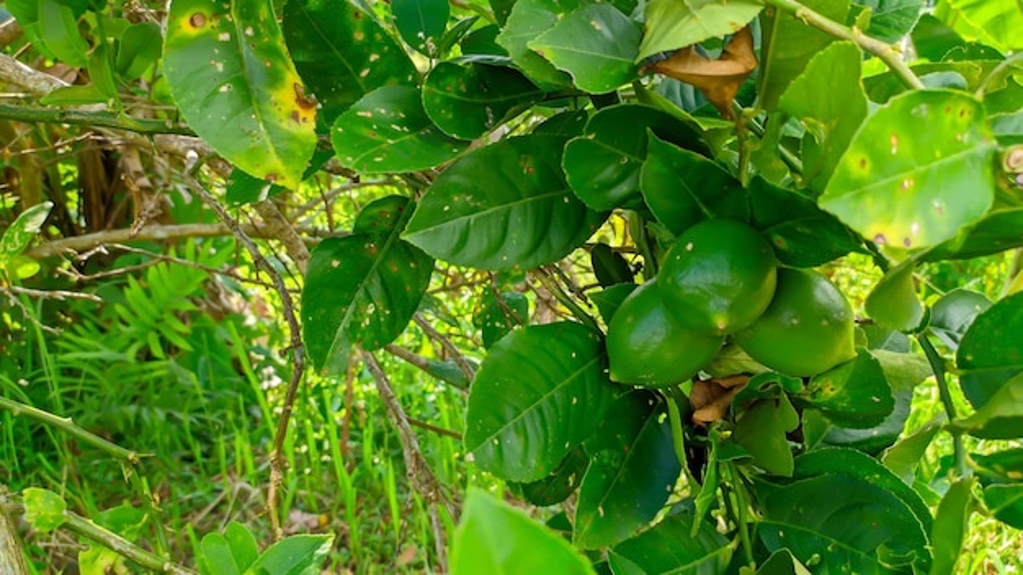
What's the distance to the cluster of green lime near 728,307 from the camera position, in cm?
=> 55 centimetres
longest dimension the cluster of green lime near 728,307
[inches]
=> 4 inches
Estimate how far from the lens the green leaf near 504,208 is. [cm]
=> 63 centimetres
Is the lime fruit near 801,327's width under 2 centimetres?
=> No
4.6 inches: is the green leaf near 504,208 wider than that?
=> No
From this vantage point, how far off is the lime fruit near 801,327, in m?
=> 0.57 metres
